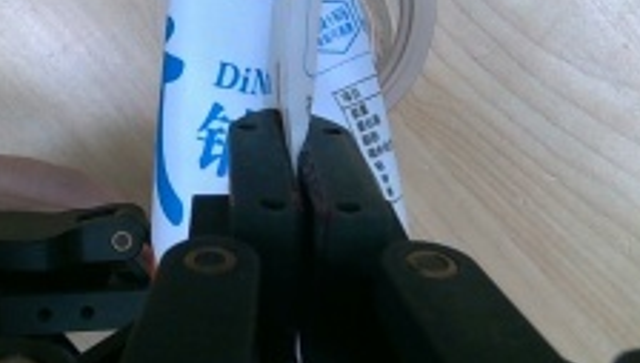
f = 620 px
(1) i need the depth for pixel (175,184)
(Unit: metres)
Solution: Approx. 0.126 m
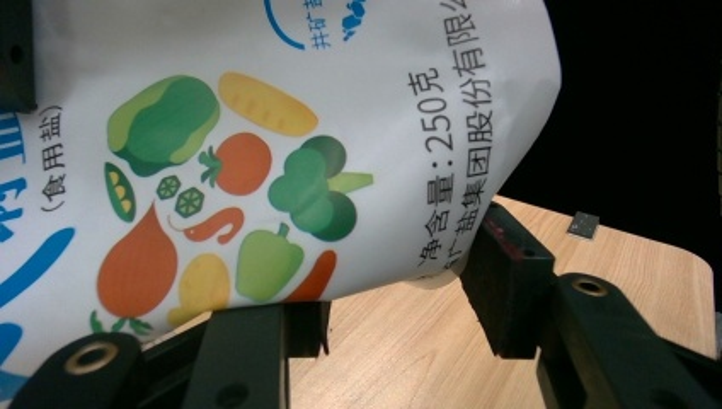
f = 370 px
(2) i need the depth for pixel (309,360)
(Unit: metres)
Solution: Approx. 0.218 m
